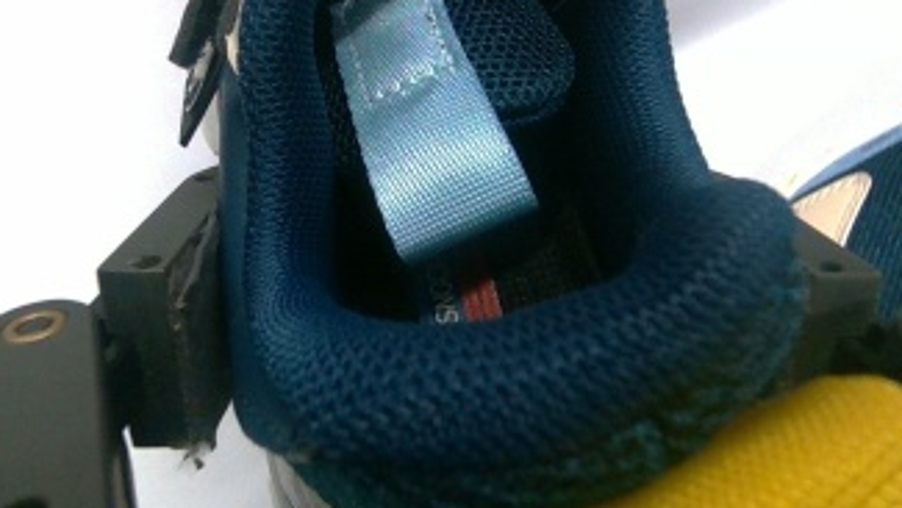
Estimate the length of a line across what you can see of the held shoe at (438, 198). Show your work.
Actual size ≈ 6.3 cm
Opposite edges: (227, 233), (701, 156)
Apparent size = √((701 − 227)² + (233 − 156)²) = 480 px
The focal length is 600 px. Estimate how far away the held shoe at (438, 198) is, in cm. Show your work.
Distance = focal length × actual size / apparent size = 600 × 6.3 / 480 = 7.9 cm
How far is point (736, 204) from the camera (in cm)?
6.7
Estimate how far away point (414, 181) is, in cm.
8.0
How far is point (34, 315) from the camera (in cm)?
7.6
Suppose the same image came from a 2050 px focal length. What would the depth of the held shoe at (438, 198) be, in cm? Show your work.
Distance = focal length × actual size / apparent size = 2050 × 6.3 / 480 = 26.9 cm
